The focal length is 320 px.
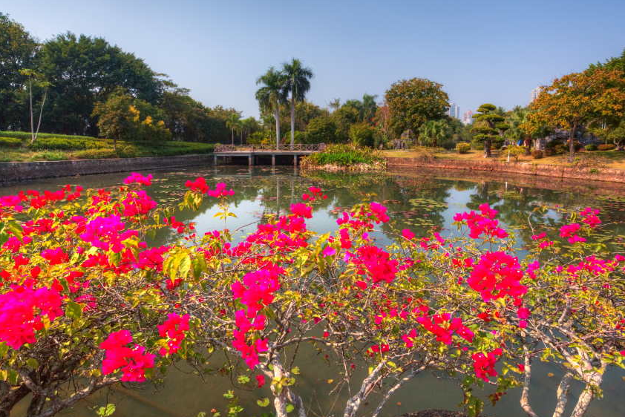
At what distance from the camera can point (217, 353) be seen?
10.7 feet

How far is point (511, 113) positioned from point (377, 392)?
2814 cm

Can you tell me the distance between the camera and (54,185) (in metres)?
14.4

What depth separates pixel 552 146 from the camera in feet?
73.0

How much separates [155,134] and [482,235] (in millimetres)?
27149

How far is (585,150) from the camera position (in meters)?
21.5

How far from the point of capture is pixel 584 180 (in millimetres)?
16803

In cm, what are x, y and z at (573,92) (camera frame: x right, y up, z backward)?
(1428, 642, -1758)

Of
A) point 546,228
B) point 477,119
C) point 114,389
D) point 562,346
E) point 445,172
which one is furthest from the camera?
point 477,119

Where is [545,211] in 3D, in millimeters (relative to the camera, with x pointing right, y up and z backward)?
(6840, -44, -9583)

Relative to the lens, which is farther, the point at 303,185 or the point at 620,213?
the point at 303,185

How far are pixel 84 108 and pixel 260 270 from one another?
1446 inches

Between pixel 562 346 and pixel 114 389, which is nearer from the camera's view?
pixel 562 346

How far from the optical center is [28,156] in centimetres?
1629

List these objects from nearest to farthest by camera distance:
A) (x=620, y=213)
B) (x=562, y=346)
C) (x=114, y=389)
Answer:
(x=562, y=346)
(x=114, y=389)
(x=620, y=213)

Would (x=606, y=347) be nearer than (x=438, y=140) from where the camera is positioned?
Yes

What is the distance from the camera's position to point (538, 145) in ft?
75.7

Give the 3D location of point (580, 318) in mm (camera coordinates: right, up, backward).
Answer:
(1879, -766, -2342)

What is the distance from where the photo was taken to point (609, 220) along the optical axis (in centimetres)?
845

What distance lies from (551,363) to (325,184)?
1294cm

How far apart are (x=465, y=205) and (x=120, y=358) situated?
10940mm

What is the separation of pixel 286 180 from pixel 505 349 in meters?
16.1

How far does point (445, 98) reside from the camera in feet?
95.8
